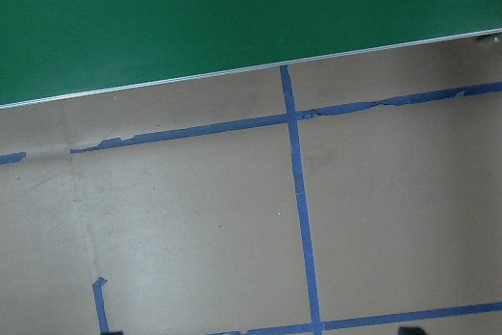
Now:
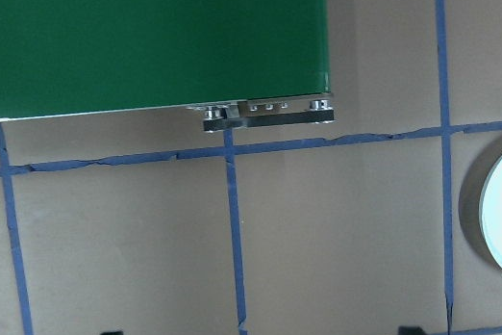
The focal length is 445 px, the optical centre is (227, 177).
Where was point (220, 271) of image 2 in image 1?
out of view
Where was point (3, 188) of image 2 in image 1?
[289, 133]
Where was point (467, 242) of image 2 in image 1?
out of view
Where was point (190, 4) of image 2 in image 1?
out of view
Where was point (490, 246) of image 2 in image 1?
out of view
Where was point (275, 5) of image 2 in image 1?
out of view
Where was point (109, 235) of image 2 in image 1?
[392, 176]
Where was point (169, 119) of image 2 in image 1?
[455, 56]
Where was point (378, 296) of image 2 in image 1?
out of view
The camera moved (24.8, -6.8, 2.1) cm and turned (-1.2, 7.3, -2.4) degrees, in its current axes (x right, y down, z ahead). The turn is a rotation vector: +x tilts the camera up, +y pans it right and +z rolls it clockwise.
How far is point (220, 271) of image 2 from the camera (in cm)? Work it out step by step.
Match in image 1: out of view, so can't triangulate
Depth by eye ≈ 49.9 cm
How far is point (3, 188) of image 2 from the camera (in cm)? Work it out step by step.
Match in image 1: (289, 133)
Lens distortion: small
Corrected for the turn = (289, 133) rotated by (1.2, -7.3, 2.4) degrees = (234, 125)
Parallax in x = 234 − 3 = 231 px
Pixels from centre = 234 − 227 = 7 px
Depth = (focal length × move right − pixels from centre × move ahead) / parallax = (445 × 24.8 − 7 × 2.1) / 231 = (11036 − 14.7) / 231 = 11021.3 / 231 = 47.7 cm
